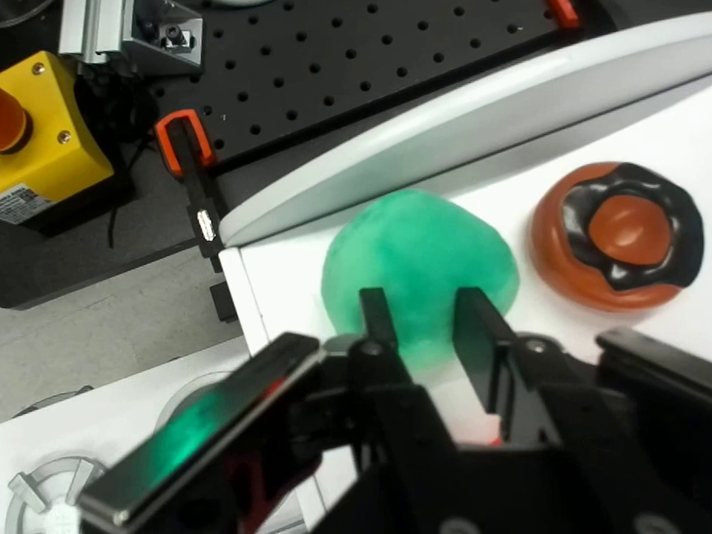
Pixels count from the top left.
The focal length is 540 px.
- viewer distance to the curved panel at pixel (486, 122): 204 mm.
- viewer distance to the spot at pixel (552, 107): 216 mm.
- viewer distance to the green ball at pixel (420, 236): 173 mm.
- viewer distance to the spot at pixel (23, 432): 597 mm.
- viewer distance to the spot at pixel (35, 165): 300 mm.
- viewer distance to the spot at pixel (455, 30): 359 mm.
